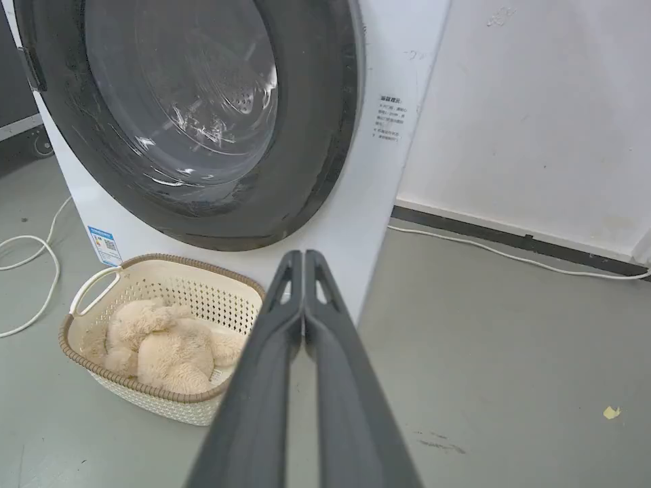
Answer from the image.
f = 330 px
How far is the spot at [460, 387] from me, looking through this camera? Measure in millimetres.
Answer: 651 millimetres
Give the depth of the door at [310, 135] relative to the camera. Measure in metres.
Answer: 0.355 metres
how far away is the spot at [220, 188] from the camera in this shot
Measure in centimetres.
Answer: 47.0 centimetres
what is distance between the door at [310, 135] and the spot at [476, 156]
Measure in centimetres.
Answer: 66.9 centimetres
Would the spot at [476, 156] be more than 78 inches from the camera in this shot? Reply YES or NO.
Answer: NO
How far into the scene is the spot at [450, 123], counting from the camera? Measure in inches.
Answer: 33.3 inches
